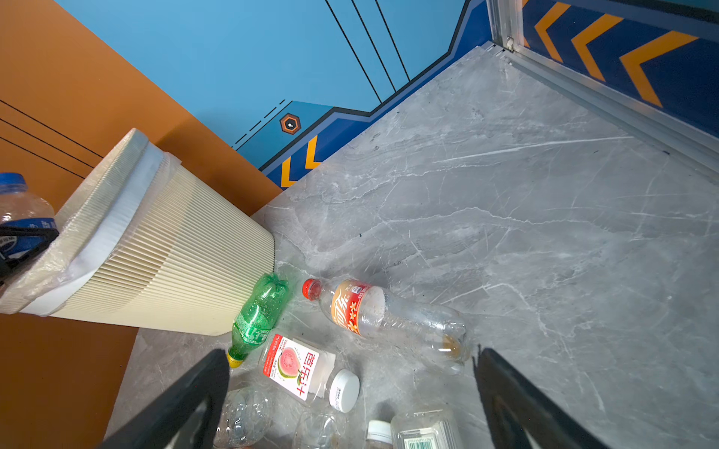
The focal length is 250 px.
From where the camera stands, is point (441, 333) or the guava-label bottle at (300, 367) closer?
Point (441, 333).

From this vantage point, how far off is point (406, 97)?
Around 23 inches.

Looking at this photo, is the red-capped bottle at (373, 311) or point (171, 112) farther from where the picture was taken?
Point (171, 112) is deeper.

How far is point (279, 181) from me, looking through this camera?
I'd say 26 inches.

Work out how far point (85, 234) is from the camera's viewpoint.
Somewhere near 11 inches.

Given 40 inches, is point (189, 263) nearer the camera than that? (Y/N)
Y

